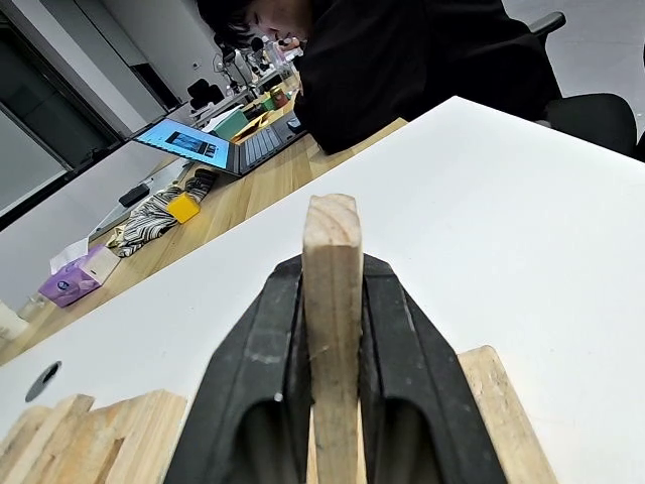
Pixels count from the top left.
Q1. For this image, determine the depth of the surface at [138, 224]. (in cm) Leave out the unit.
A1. 75.1

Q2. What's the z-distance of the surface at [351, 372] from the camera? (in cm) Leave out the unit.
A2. 7.4

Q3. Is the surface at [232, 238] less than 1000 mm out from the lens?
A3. yep

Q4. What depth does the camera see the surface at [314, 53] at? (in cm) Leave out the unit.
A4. 53.2

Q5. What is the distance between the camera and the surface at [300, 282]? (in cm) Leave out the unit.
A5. 7.5

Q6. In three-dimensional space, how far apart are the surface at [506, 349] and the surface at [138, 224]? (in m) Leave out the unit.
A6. 0.822

